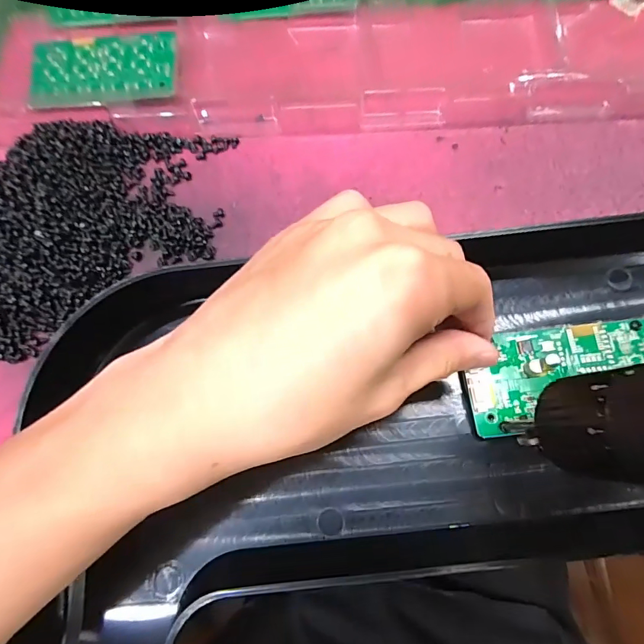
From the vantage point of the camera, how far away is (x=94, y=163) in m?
0.263

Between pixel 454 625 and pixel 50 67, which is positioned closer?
pixel 50 67

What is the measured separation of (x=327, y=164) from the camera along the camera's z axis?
269 mm

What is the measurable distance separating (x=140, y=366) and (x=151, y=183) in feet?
0.524

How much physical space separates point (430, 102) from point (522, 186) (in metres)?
0.075

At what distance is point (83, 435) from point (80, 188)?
0.175 m

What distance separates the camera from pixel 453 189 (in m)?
0.259

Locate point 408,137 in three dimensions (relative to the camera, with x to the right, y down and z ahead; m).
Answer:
(0.052, -0.112, 0.271)

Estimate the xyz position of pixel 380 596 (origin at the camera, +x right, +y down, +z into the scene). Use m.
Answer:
(0.046, 0.216, 0.353)

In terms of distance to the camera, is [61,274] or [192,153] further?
[192,153]

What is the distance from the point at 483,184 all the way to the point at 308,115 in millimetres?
115

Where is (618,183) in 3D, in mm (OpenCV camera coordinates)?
(171, -79, 257)

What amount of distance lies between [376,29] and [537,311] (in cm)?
20.9

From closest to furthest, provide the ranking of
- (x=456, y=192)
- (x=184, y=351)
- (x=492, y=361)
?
(x=184, y=351)
(x=492, y=361)
(x=456, y=192)

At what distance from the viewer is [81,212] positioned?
0.824 feet

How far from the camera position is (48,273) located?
0.771 ft

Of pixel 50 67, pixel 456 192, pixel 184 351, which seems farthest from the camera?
pixel 50 67

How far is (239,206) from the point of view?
0.854ft

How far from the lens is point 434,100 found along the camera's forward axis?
0.271 m

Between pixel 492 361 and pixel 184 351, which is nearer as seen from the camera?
pixel 184 351

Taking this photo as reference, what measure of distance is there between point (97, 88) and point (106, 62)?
0.75 inches

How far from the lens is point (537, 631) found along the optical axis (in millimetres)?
350

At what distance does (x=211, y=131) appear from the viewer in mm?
274
